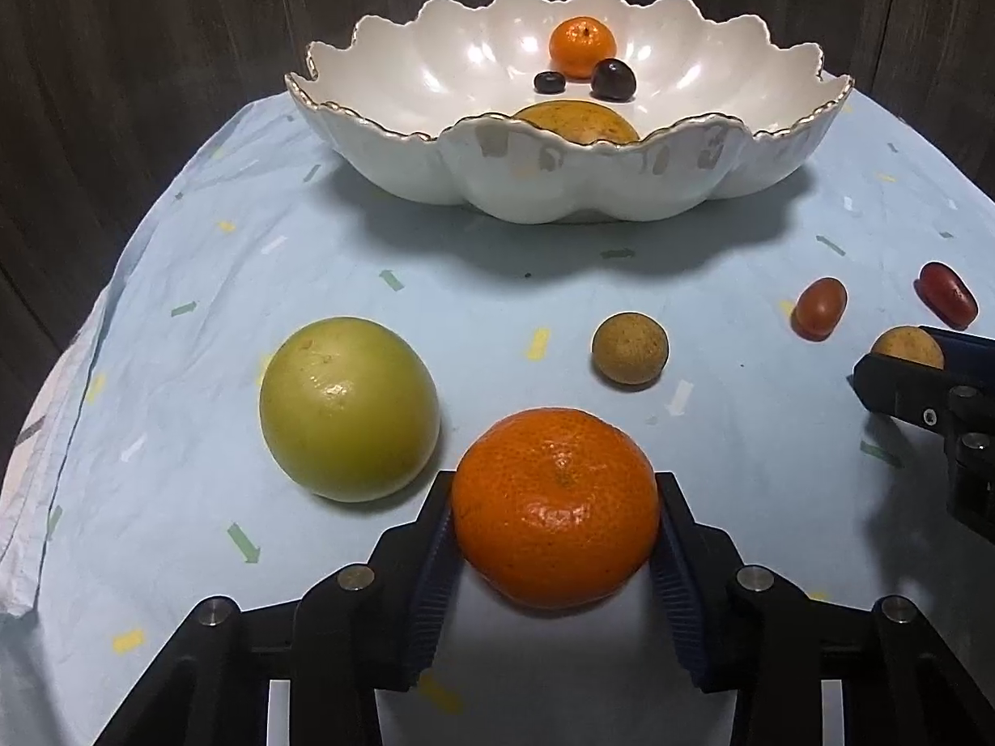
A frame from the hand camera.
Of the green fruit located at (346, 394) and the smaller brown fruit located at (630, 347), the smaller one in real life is the smaller brown fruit.
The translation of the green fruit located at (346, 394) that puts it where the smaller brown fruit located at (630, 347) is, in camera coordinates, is 6.8 cm right, 1.1 cm up and 3.8 cm forward.
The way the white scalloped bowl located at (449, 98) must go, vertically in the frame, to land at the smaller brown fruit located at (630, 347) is down.
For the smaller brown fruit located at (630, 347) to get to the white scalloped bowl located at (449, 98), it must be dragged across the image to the left.
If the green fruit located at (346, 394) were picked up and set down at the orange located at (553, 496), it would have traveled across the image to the right.
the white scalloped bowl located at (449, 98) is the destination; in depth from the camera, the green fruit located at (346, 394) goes farther
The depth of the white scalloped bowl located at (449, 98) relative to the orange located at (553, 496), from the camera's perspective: farther.
